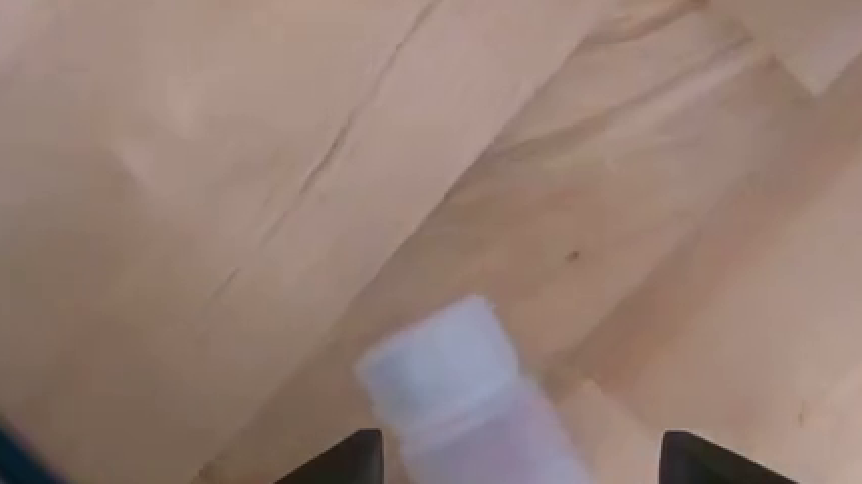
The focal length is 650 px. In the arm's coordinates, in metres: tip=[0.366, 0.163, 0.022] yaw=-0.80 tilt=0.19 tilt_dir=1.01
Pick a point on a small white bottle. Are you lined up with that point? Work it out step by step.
Small white bottle: pixel (487, 478)
Where the gripper would land: (527, 408)
Offset right in the picture ~ -0.008 m
Offset up in the picture ~ -0.016 m
Picture right, in the arm's axes = (cos(yaw), sin(yaw)) = (cos(-0.80), sin(-0.80)) = (0.697, -0.717)
Picture up, in the arm's axes = (-sin(yaw), cos(yaw)) = (0.717, 0.697)
Move = offset right * picture right + offset up * picture up = -0.008 * (0.697, -0.717) + (-0.016) * (0.717, 0.697) = (-0.017, -0.005) m
New position = tip + move = (0.366, 0.163) + (-0.017, -0.005) = (0.349, 0.158) m
Length of the move = sqrt((-0.017)**2 + (-0.005)**2) = 0.018 m
Lined up (within 0.02 m)? 0.018 < 0.02, so yes
